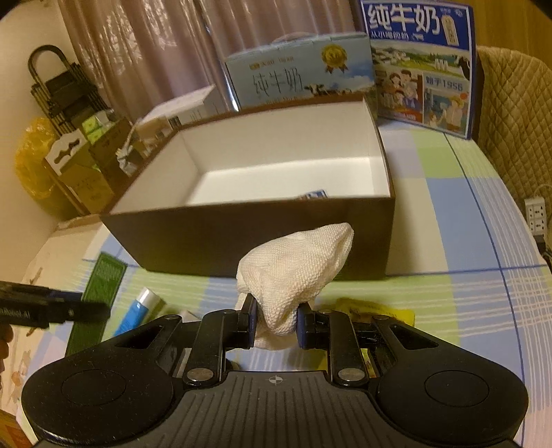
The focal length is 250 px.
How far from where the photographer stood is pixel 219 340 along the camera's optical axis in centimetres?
7.3

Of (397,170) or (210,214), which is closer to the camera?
(210,214)

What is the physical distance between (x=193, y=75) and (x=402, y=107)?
4.338 feet

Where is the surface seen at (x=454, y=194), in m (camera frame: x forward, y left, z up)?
(0.314, -0.265, 0.066)

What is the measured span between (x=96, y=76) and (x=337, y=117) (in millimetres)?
1929

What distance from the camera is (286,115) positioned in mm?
385

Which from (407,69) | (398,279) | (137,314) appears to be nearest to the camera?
(398,279)

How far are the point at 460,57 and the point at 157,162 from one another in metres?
0.57

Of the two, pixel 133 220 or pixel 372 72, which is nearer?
pixel 133 220

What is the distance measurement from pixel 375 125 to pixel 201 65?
1.40 m

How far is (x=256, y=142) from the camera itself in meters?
0.43

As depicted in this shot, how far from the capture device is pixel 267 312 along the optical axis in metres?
0.12

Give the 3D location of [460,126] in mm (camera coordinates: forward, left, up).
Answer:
(380, -367, 223)

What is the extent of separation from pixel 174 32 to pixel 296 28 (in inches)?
27.44

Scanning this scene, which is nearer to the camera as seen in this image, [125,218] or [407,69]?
[125,218]

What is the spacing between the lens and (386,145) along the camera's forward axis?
0.43 metres

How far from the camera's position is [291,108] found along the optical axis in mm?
374

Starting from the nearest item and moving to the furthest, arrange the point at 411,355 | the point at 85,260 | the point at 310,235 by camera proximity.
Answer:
1. the point at 411,355
2. the point at 310,235
3. the point at 85,260

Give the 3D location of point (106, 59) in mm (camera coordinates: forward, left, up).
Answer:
(1140, 1153, 1217)

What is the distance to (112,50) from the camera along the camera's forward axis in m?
1.09

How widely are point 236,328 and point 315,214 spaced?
13.5cm

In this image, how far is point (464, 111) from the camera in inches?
13.88

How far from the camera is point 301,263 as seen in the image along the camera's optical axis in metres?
0.13
